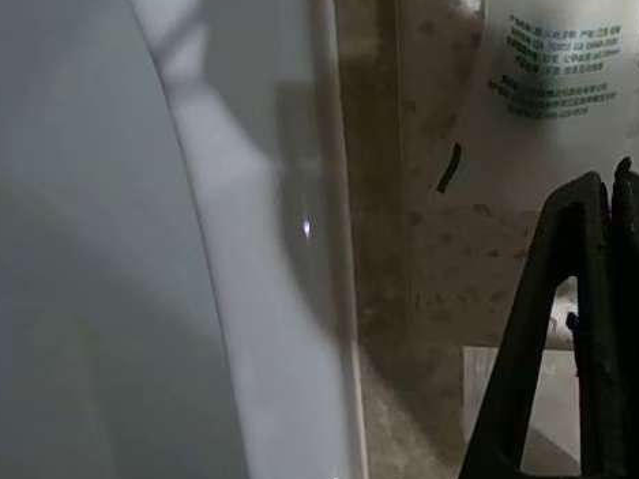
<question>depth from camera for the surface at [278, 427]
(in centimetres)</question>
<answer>Around 52.2 centimetres.</answer>
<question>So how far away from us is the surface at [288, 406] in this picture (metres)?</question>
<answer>0.515 metres from the camera.</answer>
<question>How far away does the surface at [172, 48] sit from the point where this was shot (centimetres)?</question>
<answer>Roughly 42.7 centimetres from the viewpoint.</answer>
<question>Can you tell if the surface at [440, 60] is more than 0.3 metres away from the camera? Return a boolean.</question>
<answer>False</answer>
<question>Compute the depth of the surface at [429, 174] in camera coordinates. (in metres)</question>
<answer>Close to 0.182 metres.</answer>
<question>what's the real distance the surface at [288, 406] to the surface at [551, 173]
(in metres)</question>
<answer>About 0.371 metres, straight-line.</answer>
